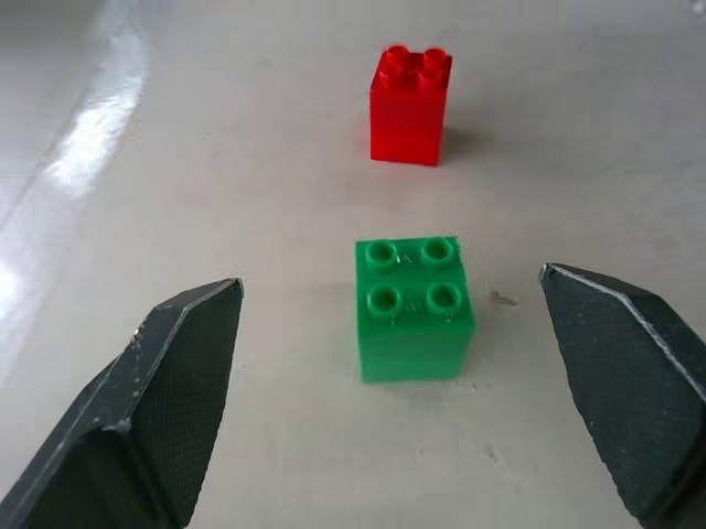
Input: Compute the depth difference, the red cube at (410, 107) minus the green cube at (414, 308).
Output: Roughly 5.6 centimetres farther from the camera.
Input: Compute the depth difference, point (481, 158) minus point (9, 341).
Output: Roughly 3.5 centimetres farther from the camera.
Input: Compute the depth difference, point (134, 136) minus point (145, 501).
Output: Roughly 15.0 centimetres farther from the camera.
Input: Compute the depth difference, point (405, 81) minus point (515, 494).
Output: Roughly 5.6 centimetres farther from the camera.
